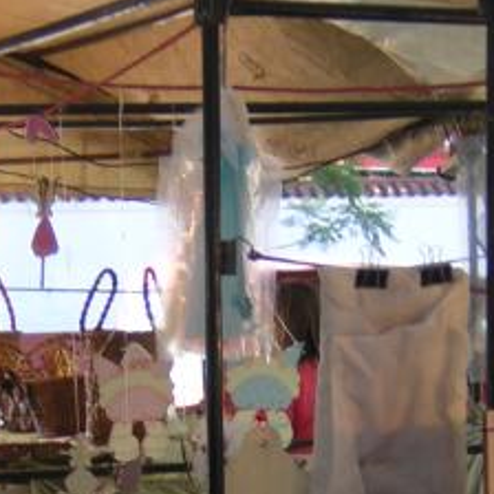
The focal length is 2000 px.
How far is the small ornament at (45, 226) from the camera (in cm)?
628.9
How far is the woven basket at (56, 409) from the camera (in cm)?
709.4
